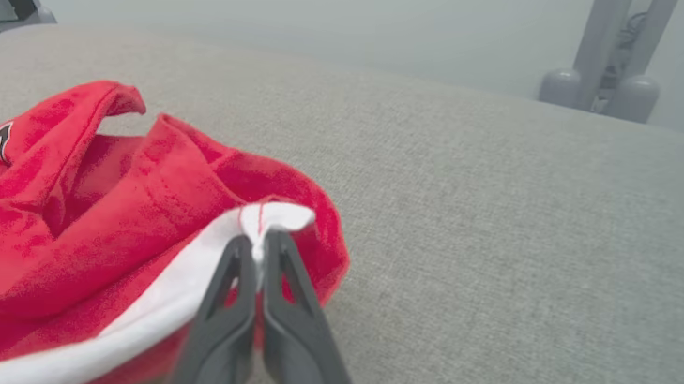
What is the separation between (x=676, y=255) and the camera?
0.769ft

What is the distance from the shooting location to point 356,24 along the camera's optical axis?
0.645m

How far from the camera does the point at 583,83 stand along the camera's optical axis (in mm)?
594

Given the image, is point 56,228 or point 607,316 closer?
point 56,228

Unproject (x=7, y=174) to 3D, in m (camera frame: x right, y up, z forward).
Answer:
(-0.136, 0.008, 0.169)

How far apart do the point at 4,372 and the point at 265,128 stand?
22.3 centimetres

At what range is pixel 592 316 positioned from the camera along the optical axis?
0.208 meters

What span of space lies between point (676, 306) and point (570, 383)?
0.204 feet

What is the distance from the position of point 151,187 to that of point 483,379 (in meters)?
0.143

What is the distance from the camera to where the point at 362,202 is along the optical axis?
257 millimetres

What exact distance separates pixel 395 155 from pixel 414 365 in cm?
13.3

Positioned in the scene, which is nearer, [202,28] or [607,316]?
[607,316]

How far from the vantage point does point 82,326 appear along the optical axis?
0.428 feet

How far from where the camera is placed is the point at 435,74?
651 millimetres

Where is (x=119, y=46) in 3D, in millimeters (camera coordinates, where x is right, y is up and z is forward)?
(-226, 151, 448)

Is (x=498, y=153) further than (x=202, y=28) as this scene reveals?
No

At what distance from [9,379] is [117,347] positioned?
3.6 cm

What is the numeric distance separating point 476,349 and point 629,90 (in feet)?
1.628

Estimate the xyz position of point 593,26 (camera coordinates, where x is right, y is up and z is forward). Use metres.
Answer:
(0.261, 0.175, 0.549)

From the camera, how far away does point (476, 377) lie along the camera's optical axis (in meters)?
0.188

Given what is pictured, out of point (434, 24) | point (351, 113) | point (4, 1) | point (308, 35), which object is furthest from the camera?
point (4, 1)

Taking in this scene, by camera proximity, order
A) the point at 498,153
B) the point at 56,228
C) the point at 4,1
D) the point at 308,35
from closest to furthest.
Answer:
the point at 56,228
the point at 498,153
the point at 308,35
the point at 4,1

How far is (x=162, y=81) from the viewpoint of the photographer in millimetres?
375
